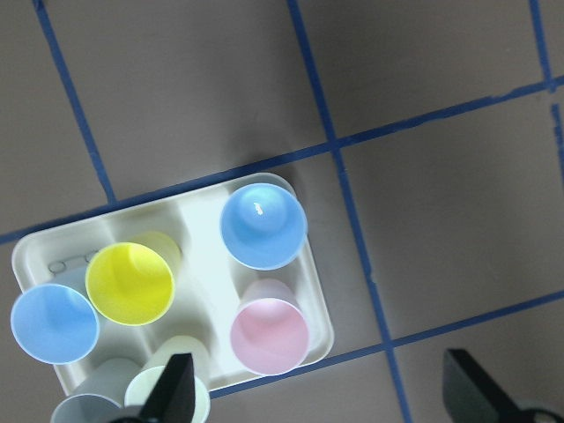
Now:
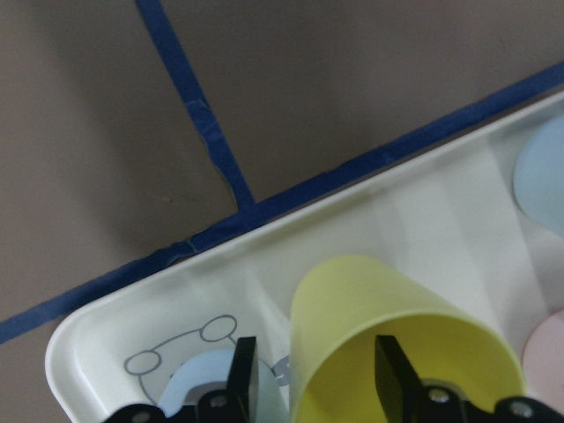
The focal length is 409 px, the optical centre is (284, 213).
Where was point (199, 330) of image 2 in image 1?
[84, 256]
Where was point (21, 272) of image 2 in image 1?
[8, 215]
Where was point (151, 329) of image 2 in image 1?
[62, 251]
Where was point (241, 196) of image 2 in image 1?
[110, 196]
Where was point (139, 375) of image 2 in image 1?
[54, 273]
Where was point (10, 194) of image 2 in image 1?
[9, 181]
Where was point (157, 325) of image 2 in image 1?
[65, 250]
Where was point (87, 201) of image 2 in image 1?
[42, 188]
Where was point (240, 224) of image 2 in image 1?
[108, 209]
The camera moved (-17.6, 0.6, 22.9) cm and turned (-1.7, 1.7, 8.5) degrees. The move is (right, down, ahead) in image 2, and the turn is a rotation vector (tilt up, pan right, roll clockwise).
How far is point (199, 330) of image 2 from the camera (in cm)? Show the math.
In image 1: (84, 256)
Lens distortion: small
With the camera's turn undone = (84, 256) rotated by (1.7, -1.7, -8.5) degrees = (77, 275)
Parallax in x = 77 − 199 = -122 px
Pixels from centre = 77 − 284 = -207 px
Depth = (focal length × move right − pixels from centre × move ahead) / parallax = (409 × (-17.6) − (-207) × 22.9) / (-122) = (-7198.4 − (-4740.3)) / (-122) = -2458.1 / (-122) = 20.1 cm
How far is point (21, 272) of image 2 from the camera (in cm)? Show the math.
In image 1: (8, 215)
Lens distortion: small
With the camera's turn undone = (8, 215) rotated by (1.7, -1.7, -8.5) degrees = (-7, 245)
Parallax in x = -7 − 21 = -28 px
Pixels from centre = -7 − 284 = -291 px
Depth = (focal length × move right − pixels from centre × move ahead) / parallax = (409 × (-17.6) − (-291) × 22.9) / (-28) = (-7198.4 − (-6663.9)) / (-28) = -534.5 / (-28) = 19.1 cm
